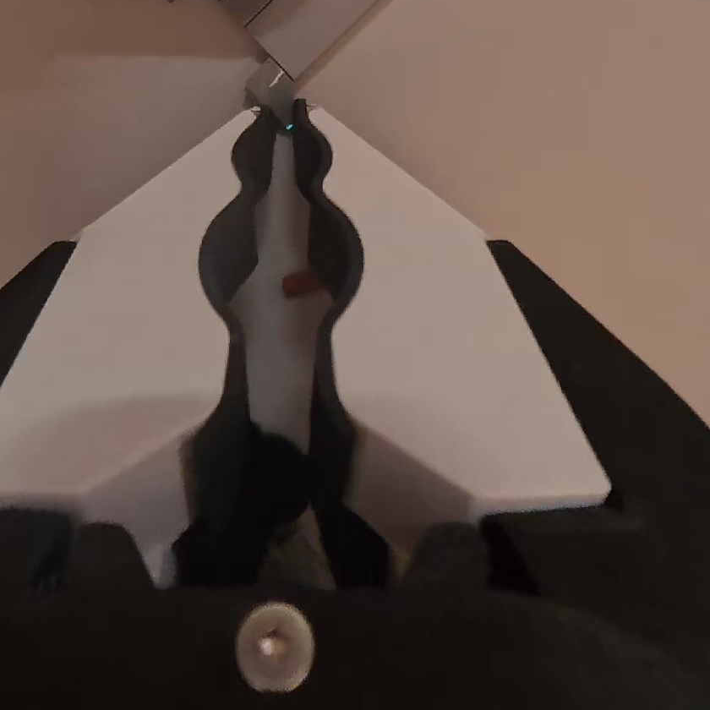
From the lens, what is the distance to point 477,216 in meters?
0.16

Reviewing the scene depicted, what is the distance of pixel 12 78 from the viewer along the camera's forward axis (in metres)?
0.14

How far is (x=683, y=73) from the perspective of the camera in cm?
14.9

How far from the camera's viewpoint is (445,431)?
75 mm

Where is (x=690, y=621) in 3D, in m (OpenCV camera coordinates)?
(0.026, 0.019, 0.065)

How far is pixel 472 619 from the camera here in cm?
5.9

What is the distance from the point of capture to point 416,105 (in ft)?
0.48

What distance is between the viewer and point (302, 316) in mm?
162

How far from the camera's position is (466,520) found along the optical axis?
0.07 meters

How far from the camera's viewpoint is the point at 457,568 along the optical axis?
0.215 ft
